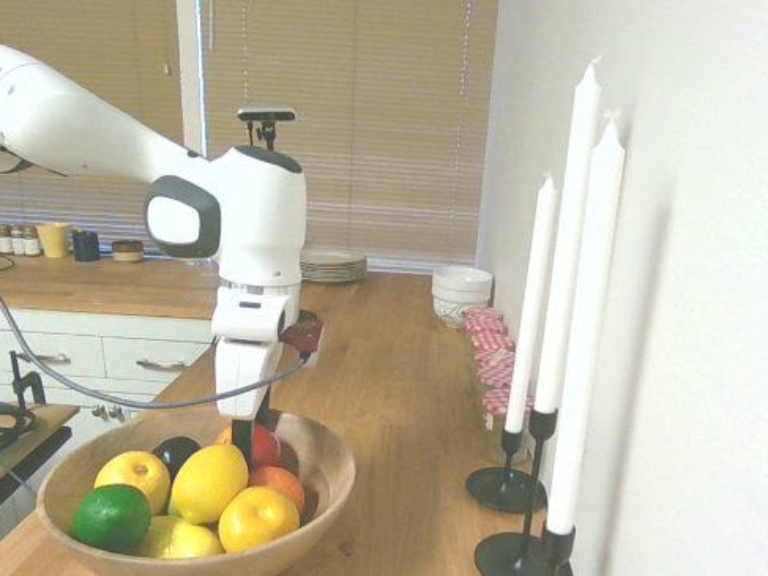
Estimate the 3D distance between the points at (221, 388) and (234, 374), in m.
0.02
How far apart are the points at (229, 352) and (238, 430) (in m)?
0.10
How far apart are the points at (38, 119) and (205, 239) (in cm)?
25.2
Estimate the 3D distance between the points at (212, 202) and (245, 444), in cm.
25.3
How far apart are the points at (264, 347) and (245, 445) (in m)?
0.13
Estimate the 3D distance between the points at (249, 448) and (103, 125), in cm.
41.2
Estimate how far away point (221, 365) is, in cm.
59.2
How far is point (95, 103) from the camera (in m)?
0.71
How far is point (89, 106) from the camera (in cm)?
70.3
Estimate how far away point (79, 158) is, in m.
0.72
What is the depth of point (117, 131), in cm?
72.9
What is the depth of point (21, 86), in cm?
67.4
